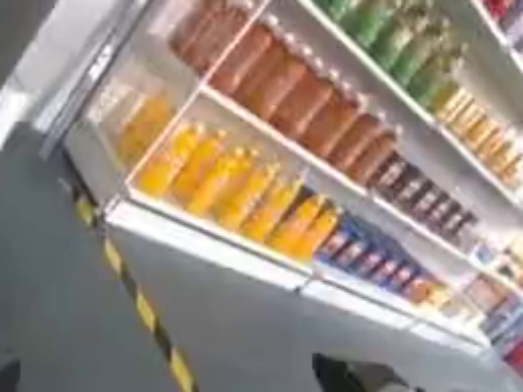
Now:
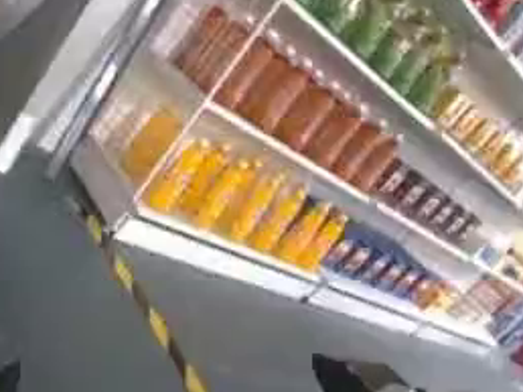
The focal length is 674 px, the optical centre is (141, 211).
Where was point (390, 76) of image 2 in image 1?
[390, 67]
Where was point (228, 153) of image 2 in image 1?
[223, 139]
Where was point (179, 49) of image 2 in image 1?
[176, 33]
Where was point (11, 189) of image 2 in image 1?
[2, 169]
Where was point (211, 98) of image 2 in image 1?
[207, 82]
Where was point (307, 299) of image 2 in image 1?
[299, 291]
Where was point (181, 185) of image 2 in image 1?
[174, 170]
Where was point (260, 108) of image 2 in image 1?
[257, 95]
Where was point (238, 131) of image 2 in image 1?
[233, 117]
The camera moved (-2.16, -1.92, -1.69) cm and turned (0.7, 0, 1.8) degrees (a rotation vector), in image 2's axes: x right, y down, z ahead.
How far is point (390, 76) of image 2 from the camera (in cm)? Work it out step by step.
Same point in image 1: (390, 67)
Lens distortion: small
Without the rotation = (390, 67) rotated by (-0.7, 0, -1.8) degrees = (385, 68)
Parallax in y = 68 − 76 = -8 px, too small to triangulate
Depth by eye ≈ 184.0 cm
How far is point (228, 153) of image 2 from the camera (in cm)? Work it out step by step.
Same point in image 1: (223, 139)
Lens distortion: small
Without the rotation = (223, 139) rotated by (-0.7, 0, -1.8) degrees = (221, 145)
Parallax in y = 145 − 153 = -8 px, too small to triangulate
Depth by eye ≈ 184.8 cm
